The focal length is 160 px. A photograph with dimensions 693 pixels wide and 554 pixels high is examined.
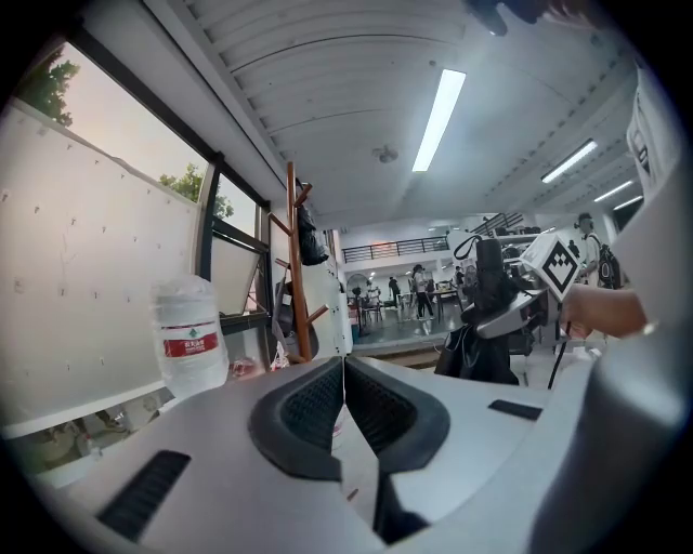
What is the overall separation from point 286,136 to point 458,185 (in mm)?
2880

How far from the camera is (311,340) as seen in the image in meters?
0.48

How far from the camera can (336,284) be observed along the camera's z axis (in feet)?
7.43

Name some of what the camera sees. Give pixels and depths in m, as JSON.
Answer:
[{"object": "stand", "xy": [295, 267], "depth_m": 0.486}, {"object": "held umbrella", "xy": [492, 277], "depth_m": 0.201}]

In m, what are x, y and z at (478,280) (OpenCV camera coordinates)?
(0.215, 0.005, 0.220)

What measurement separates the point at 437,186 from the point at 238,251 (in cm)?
318.7

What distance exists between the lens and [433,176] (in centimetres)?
219.1

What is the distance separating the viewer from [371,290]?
4100mm

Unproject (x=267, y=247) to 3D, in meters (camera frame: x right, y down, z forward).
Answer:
(-0.915, -0.366, 1.854)

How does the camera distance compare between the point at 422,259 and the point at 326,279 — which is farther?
the point at 422,259

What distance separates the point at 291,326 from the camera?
48.9 centimetres

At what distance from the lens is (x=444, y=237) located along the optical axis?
13.679 feet

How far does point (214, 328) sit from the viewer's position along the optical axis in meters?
0.50

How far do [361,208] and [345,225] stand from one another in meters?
0.45

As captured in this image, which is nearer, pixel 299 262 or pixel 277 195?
pixel 299 262

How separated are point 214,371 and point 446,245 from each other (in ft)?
17.13

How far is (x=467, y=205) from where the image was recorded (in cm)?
279.6

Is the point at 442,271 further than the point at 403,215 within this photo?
Yes
